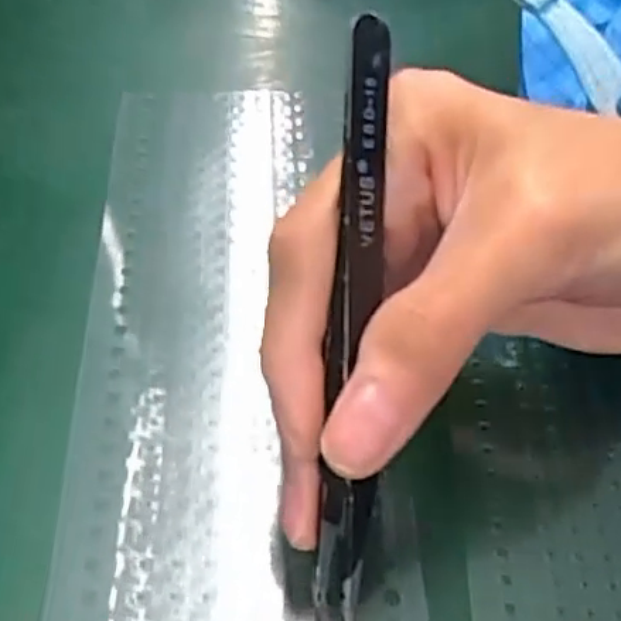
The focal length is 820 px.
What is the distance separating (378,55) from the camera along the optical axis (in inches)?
5.80

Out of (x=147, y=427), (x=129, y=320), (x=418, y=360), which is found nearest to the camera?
(x=418, y=360)

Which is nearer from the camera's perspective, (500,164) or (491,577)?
(500,164)

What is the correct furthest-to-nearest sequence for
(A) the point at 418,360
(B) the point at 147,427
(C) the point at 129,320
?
(C) the point at 129,320 > (B) the point at 147,427 > (A) the point at 418,360

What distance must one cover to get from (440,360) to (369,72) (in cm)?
5.3

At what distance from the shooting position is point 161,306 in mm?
223

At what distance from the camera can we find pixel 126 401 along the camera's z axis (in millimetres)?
202

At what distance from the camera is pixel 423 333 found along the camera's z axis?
0.14m

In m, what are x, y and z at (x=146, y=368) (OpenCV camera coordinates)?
(-0.043, 0.015, 0.209)

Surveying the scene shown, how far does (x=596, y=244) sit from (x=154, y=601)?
0.375 ft

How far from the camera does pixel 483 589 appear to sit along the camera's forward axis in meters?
0.20

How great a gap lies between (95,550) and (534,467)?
0.12m

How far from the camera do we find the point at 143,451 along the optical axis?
193mm

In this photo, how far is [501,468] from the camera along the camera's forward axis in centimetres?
22.1

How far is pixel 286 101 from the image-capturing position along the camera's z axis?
0.903 ft

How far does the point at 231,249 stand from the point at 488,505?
9.8cm

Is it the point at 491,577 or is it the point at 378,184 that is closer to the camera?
the point at 378,184

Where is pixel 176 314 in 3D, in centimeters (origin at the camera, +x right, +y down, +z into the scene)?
(-3.7, 0.1, 22.2)

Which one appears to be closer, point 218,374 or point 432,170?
point 432,170

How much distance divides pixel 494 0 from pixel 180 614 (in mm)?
269

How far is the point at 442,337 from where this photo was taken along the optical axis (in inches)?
5.69

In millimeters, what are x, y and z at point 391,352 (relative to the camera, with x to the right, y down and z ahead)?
(14, 7, 145)
